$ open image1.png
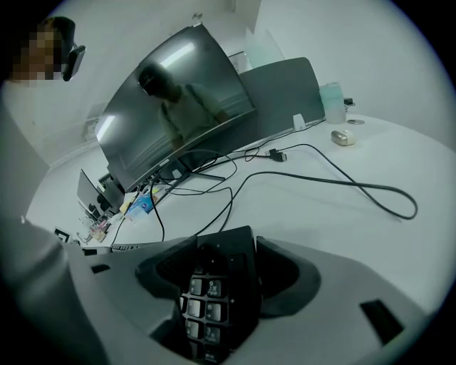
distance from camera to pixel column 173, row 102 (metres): 0.229
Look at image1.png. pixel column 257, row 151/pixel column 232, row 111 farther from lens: pixel column 257, row 151
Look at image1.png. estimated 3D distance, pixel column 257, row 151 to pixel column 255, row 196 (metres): 0.203
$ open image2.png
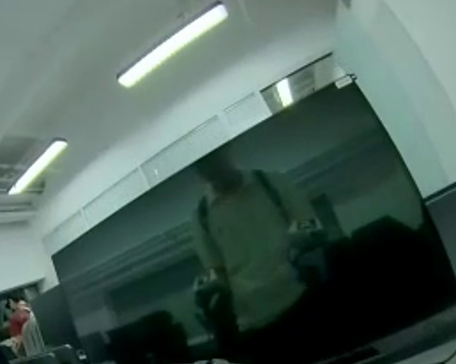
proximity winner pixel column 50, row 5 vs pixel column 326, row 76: pixel column 50, row 5
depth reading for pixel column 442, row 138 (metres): 1.750
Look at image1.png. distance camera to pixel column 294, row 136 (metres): 0.288
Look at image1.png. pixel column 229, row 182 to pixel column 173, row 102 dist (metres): 0.264
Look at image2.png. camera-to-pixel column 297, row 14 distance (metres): 2.790
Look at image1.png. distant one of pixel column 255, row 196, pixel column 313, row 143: pixel column 313, row 143
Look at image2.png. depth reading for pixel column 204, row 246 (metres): 0.357
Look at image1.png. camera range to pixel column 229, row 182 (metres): 0.242
